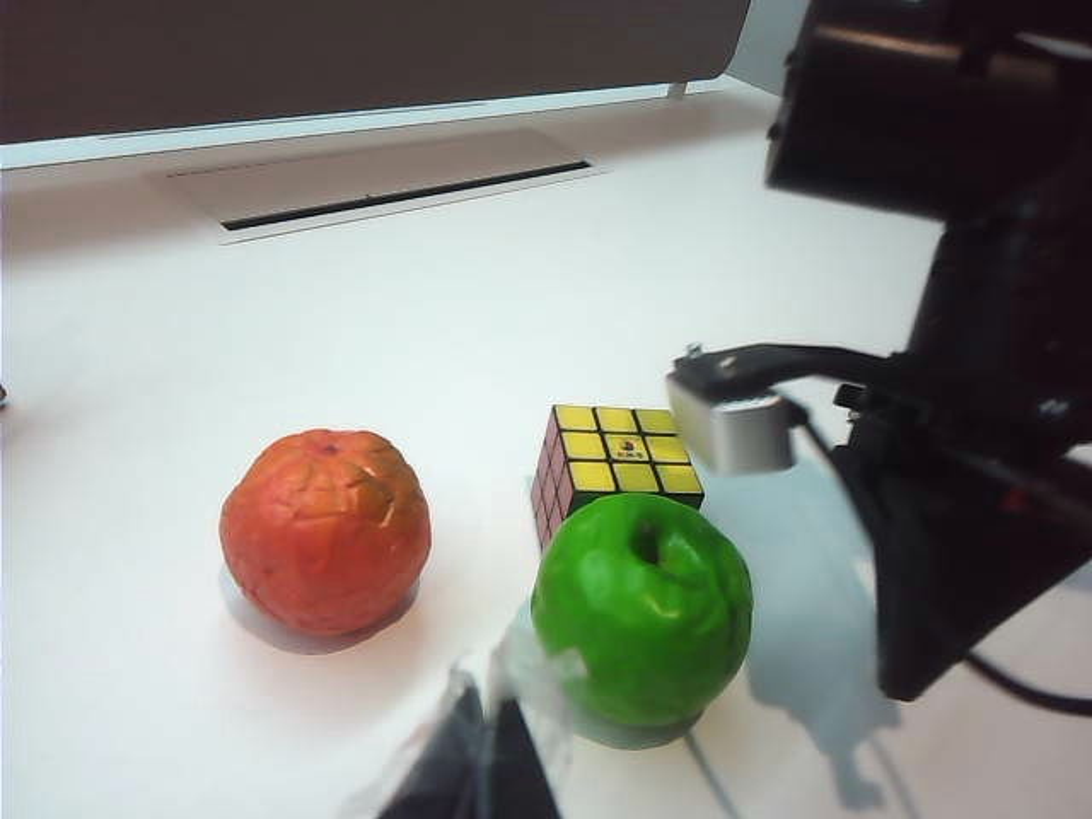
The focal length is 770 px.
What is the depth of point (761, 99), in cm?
110.9
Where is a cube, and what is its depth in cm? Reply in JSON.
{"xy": [601, 451], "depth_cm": 32.9}
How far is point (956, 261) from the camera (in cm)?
23.6
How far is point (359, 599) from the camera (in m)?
0.274
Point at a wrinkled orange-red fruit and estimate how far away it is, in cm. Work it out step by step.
Pixel: (325, 524)
Edge pixels: (220, 532), (429, 532)
Size in pixels = 429 - 220 = 209 px
Real size ~ 7.2 cm
Depth = focal length * real size / size in pixels = 770 * 7.2 / 209 = 26.5 cm
